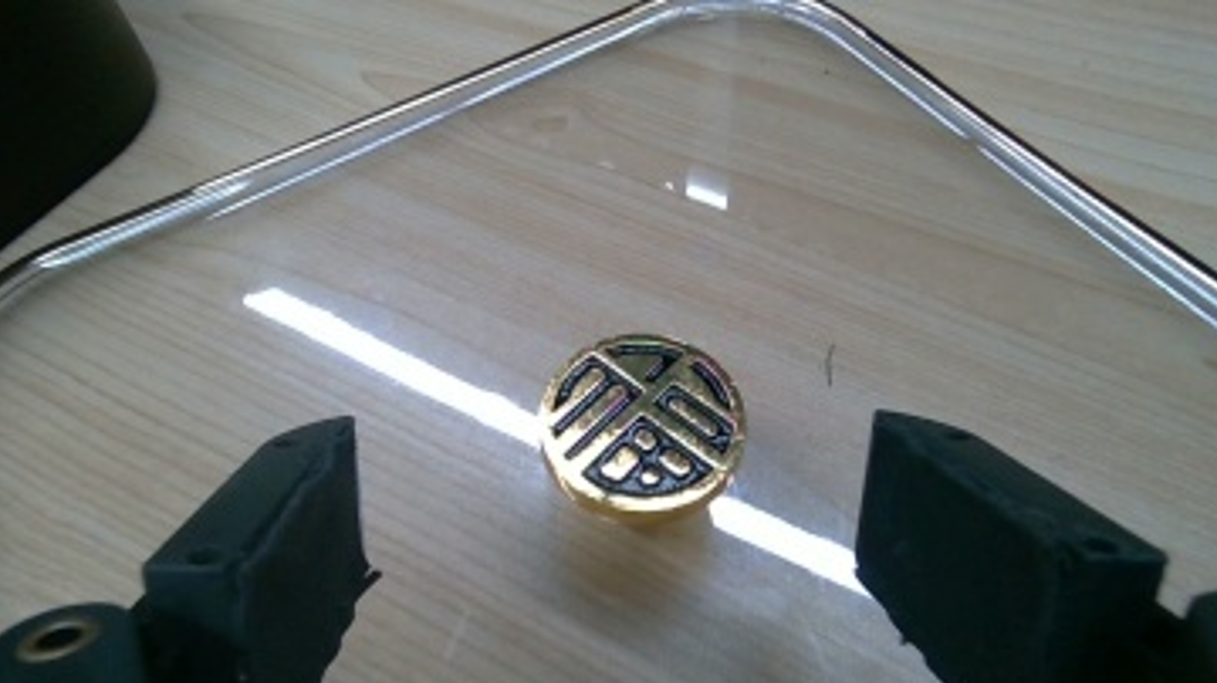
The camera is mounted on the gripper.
**Tell me how wide the round gold knob is. Tell me briefly.**
It measures about 32 mm.

